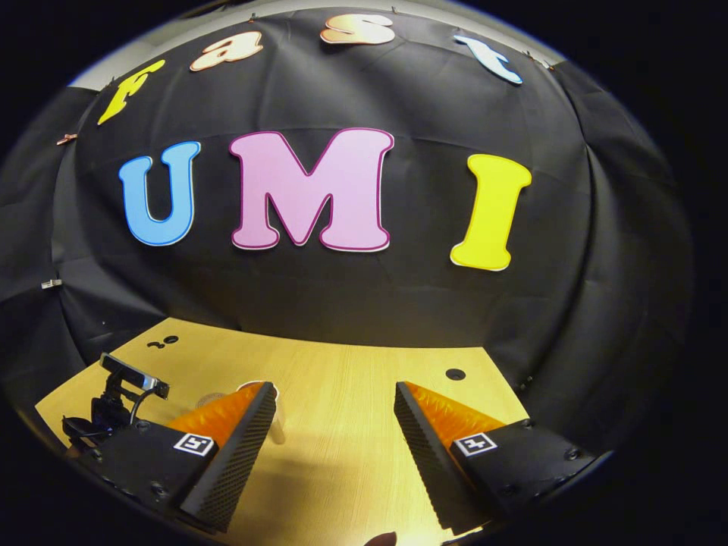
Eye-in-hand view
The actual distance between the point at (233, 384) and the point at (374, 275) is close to 0.427 m.
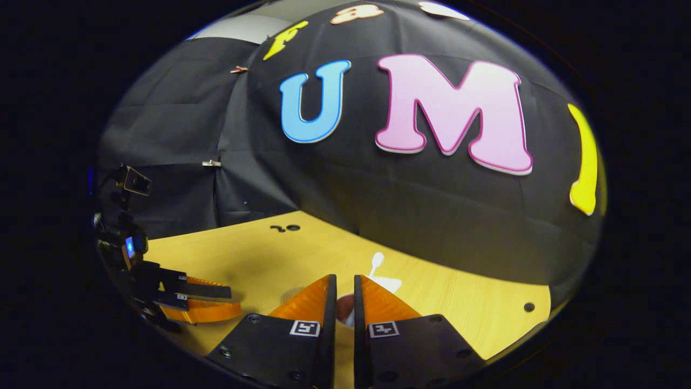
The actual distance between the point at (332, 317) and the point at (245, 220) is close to 0.873 m.
